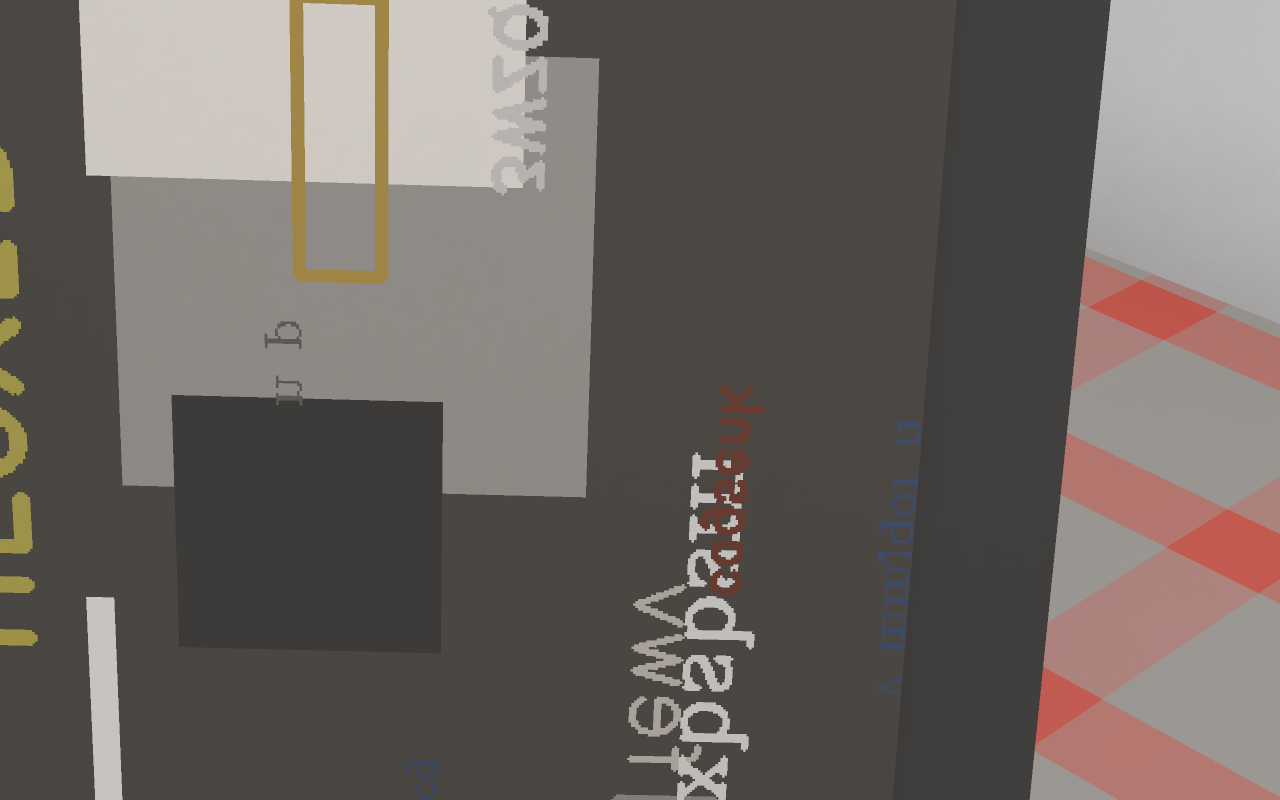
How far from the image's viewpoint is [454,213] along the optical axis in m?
0.147

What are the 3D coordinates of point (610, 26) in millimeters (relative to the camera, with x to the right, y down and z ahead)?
(-2, -22, 144)

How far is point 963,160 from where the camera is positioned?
0.147 metres

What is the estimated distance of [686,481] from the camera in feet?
0.504

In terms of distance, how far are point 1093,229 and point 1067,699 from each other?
13.2 cm

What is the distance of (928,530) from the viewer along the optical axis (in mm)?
155

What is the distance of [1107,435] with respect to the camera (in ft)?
1.233

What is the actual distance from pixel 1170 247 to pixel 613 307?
28.5cm

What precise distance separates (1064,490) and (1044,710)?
54 mm

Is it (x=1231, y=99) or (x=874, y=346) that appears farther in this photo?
(x=1231, y=99)

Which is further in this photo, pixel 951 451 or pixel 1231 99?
pixel 1231 99

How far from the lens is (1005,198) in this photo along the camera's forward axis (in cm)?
14.8

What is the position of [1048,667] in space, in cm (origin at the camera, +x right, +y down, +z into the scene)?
(5.3, 3.5, 32.3)

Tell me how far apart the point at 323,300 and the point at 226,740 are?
30mm

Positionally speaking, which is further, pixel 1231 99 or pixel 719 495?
pixel 1231 99

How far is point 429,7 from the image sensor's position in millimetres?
143

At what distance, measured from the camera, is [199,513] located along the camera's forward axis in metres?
0.154

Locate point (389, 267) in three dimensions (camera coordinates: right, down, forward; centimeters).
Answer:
(-1.5, -0.8, 14.8)

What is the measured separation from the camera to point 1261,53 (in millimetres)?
394
